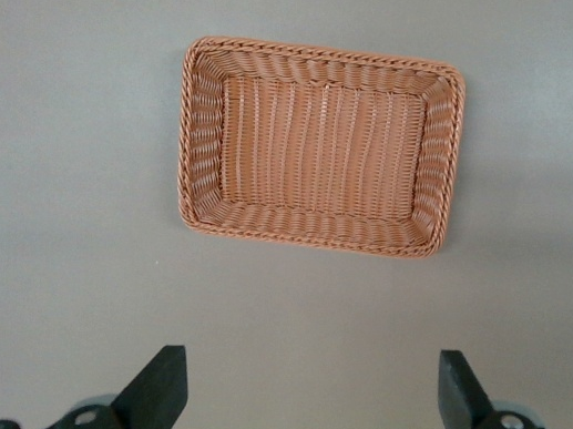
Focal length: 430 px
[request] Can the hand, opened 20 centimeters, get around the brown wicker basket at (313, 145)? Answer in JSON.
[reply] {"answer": false}
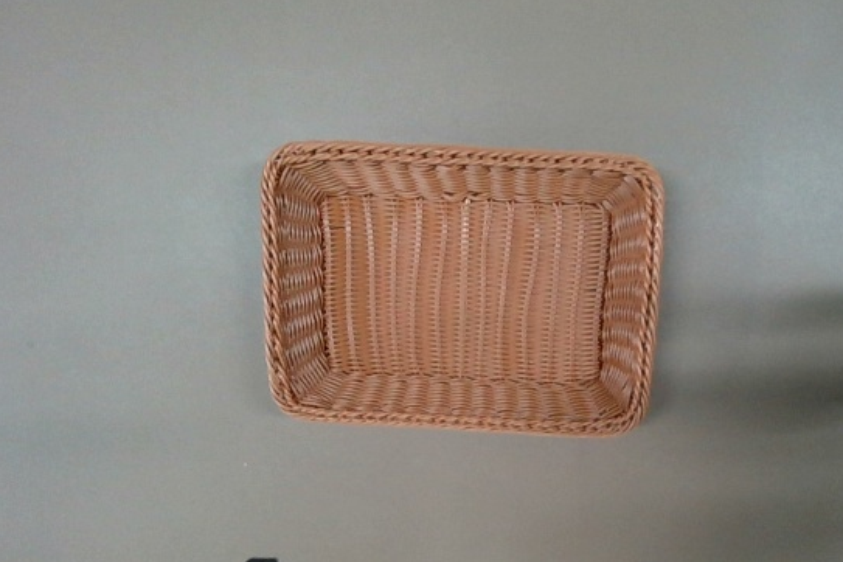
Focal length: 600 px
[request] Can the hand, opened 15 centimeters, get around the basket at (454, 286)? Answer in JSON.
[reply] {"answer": false}
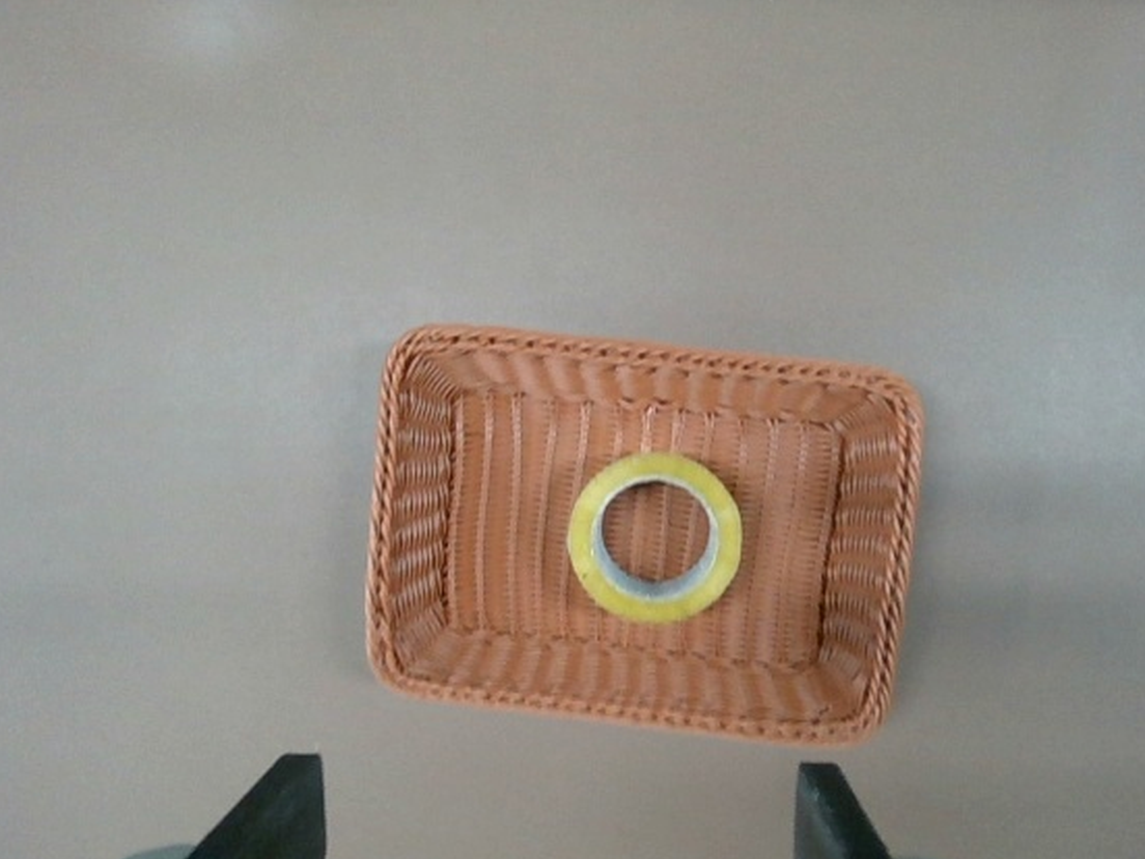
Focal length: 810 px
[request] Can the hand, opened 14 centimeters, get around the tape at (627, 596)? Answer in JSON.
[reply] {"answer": true}
